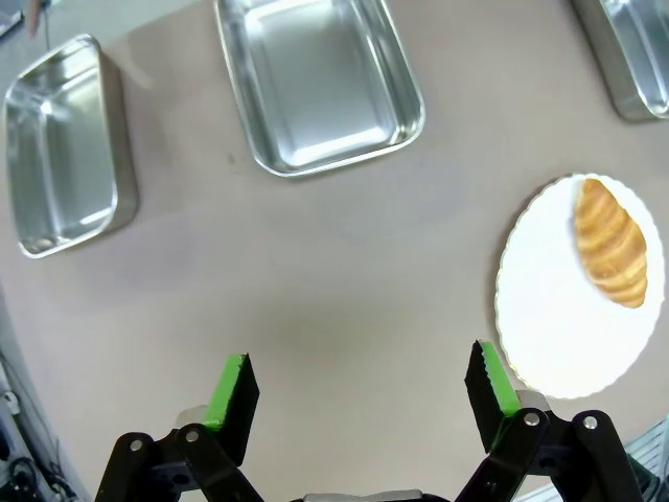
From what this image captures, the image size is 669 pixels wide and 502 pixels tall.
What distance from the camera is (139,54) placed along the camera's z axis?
0.30 metres

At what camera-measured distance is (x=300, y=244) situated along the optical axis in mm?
314

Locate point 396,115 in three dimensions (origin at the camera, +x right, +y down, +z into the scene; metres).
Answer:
(0.052, -0.118, 0.299)

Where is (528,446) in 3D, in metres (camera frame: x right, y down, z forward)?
(0.051, 0.050, 0.082)

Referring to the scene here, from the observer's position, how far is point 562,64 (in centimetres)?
29.8

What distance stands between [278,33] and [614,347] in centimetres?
45.3

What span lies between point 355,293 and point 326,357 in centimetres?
6.2

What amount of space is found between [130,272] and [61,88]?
0.21 m

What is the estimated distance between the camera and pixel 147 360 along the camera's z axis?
0.32 m

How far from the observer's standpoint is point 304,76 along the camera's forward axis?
0.30m

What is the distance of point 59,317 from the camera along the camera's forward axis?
32.1cm

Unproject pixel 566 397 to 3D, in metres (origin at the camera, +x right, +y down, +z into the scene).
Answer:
(0.233, 0.143, 0.314)

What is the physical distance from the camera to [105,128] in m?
0.25

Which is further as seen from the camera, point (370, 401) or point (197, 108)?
point (370, 401)

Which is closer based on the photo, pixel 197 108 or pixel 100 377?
pixel 197 108

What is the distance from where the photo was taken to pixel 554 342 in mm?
313

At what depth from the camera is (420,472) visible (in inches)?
13.17

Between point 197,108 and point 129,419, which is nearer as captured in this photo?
point 197,108

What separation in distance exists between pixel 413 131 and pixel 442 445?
0.29 m

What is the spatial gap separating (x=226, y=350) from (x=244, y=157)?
0.558ft

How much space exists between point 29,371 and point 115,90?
0.33 metres
